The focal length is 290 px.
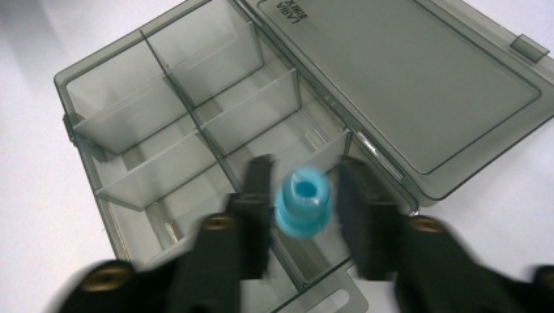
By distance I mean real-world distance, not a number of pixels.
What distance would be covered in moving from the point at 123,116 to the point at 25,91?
0.141 meters

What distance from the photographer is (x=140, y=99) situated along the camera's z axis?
0.578ft

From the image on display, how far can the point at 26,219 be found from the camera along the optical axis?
0.196m

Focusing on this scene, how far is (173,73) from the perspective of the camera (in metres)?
0.175

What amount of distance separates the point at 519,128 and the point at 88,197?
277 millimetres

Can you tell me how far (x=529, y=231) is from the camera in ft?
0.493

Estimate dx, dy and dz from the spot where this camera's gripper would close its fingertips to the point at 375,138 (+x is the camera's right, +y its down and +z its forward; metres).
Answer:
(0.041, -0.015, 0.031)

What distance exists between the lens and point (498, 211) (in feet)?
0.512

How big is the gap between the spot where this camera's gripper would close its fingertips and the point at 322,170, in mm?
55

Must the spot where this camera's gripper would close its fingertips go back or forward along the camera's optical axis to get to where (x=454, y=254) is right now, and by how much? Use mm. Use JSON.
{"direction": "back", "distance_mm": 56}

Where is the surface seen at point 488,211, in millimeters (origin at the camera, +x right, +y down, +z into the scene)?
(118, 31, 157)

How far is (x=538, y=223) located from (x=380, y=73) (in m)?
0.123

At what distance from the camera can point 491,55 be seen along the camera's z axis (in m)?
0.187

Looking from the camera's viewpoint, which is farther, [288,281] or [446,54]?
[446,54]

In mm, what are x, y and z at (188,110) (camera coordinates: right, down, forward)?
(-59, -31, 192)

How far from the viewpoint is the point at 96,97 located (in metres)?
0.205

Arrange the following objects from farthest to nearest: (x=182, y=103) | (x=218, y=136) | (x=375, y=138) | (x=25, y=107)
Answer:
(x=25, y=107), (x=182, y=103), (x=218, y=136), (x=375, y=138)

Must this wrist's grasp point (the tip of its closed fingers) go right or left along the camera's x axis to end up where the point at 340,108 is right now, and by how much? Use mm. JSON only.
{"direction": "right", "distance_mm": 25}

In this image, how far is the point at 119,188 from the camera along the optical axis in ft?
0.504

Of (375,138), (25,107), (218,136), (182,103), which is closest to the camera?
(375,138)

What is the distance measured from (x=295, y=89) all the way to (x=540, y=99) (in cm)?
14.7

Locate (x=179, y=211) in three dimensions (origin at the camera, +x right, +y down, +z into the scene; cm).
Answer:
(-6.2, 3.6, 18.1)

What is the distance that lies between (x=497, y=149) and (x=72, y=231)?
26.7 cm

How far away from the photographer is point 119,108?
0.567 feet

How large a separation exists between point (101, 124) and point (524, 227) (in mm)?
249

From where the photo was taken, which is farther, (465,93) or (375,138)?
(465,93)
